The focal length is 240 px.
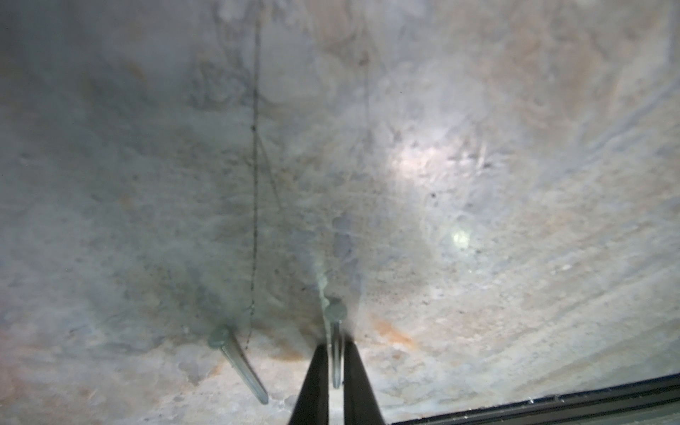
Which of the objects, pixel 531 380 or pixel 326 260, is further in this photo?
pixel 531 380

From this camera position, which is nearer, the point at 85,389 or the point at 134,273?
the point at 134,273

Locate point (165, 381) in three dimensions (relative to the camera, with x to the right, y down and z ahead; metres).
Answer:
(-0.070, 0.064, 0.099)

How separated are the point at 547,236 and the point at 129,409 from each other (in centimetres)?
18.1

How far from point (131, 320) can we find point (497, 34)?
11.6cm

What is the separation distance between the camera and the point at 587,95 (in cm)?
4.9

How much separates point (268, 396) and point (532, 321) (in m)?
0.120

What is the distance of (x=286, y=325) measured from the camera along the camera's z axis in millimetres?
84

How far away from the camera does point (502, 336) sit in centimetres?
10.1

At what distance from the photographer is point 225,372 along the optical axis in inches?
3.87

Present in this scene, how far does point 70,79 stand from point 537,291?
0.438ft

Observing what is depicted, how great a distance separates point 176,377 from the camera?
97 millimetres

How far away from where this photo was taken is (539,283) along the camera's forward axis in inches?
3.26

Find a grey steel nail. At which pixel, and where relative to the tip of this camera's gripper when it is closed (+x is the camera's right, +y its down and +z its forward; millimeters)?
[333,316], offset (-1, -19, -15)

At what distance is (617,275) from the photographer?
8.4 cm

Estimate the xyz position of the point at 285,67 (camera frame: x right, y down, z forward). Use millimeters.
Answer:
(-9, -24, 42)

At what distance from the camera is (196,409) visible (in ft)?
0.380

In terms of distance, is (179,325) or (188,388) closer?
(179,325)
